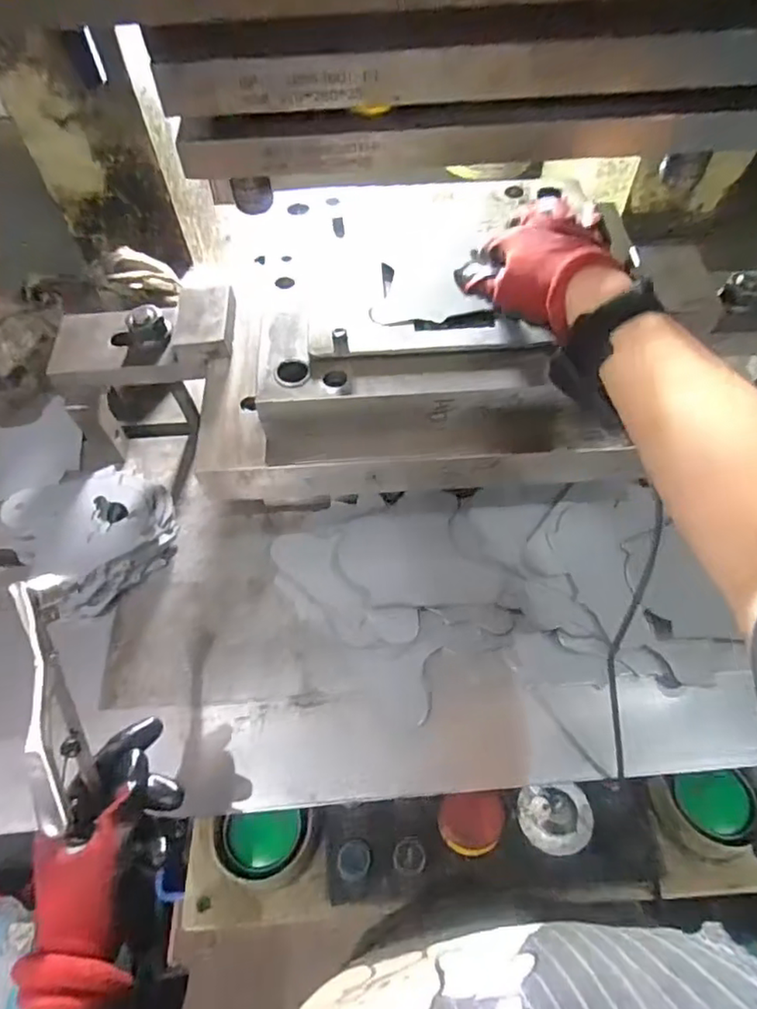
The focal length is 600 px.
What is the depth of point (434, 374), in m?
0.529
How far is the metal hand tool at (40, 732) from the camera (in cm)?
39.2
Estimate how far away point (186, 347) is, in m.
0.570
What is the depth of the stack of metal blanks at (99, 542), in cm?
62.4
